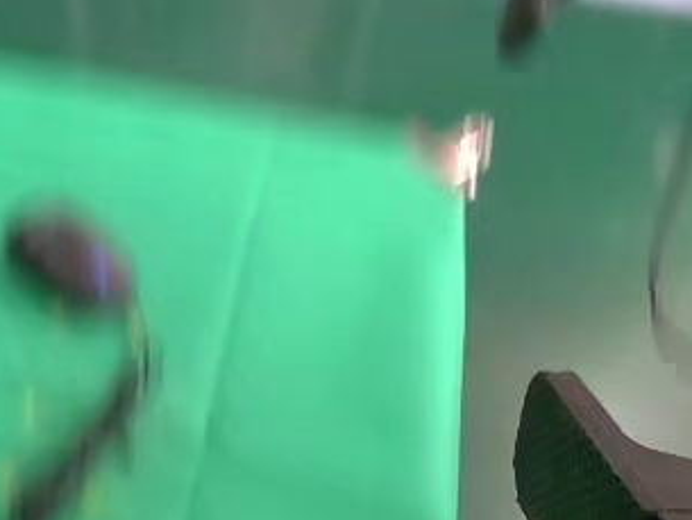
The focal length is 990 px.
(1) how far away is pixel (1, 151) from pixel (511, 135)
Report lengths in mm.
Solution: Looks like 316 mm.
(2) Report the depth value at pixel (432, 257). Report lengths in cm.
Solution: Somewhere near 55.8 cm.
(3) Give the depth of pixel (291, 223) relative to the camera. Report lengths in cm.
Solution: I'd estimate 55.5 cm.
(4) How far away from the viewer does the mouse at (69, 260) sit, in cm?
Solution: The camera is 50.7 cm from the mouse at (69, 260).
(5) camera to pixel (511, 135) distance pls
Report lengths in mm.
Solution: It's 656 mm away.
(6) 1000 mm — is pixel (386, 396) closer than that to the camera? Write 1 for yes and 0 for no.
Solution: 1
